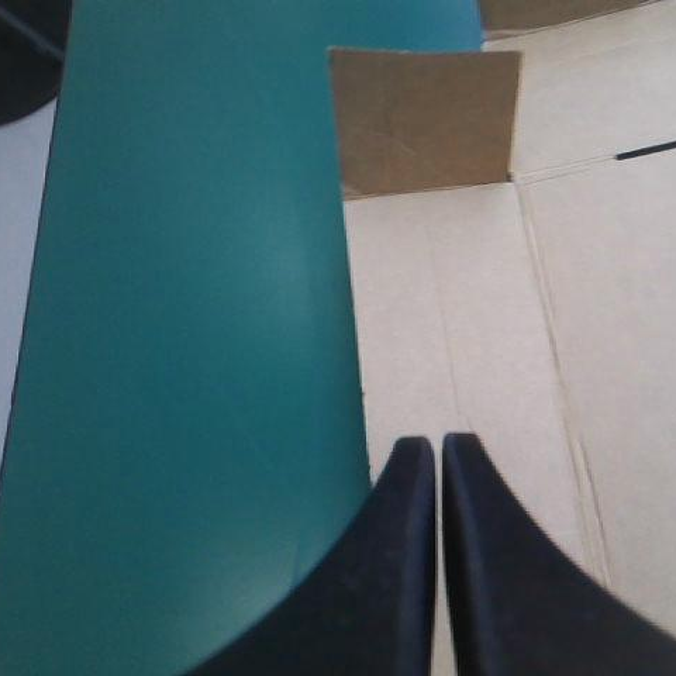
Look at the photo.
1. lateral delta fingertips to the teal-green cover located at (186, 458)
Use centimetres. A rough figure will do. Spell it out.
Left thirteen centimetres.
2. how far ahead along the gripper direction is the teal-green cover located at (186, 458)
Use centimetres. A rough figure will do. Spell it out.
Twenty-three centimetres.
